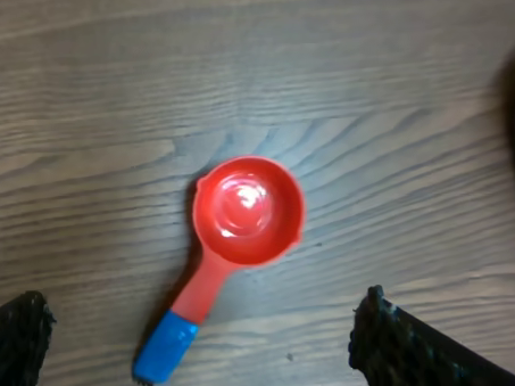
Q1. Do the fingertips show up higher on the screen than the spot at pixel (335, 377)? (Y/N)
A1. Y.

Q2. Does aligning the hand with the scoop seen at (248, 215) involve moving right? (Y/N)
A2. Y

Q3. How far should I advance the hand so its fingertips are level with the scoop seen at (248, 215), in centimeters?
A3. Looks like 12.1 centimeters.

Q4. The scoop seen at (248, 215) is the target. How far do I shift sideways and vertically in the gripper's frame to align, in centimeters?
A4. You'd move 2.5 centimeters to the right and 4.5 centimeters down.

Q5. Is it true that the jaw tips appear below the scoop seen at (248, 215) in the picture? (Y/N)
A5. Y.

